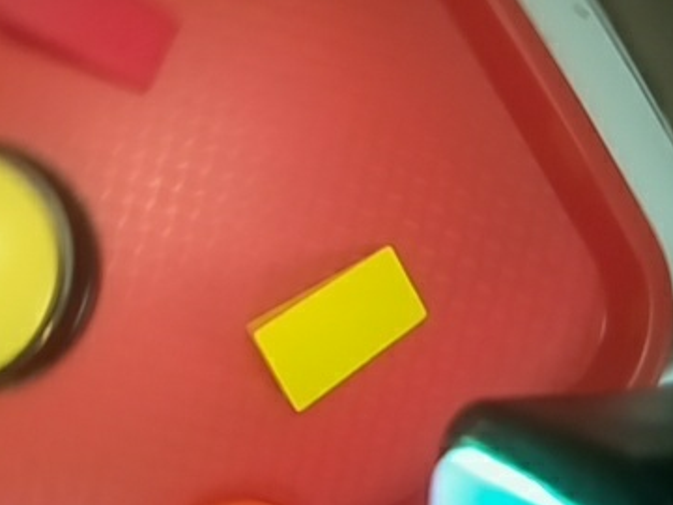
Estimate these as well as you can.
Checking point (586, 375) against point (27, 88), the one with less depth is point (27, 88).
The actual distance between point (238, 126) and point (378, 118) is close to 5.4 cm.
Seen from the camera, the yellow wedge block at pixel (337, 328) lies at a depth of 22.5 cm.
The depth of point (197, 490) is 22.1 cm.
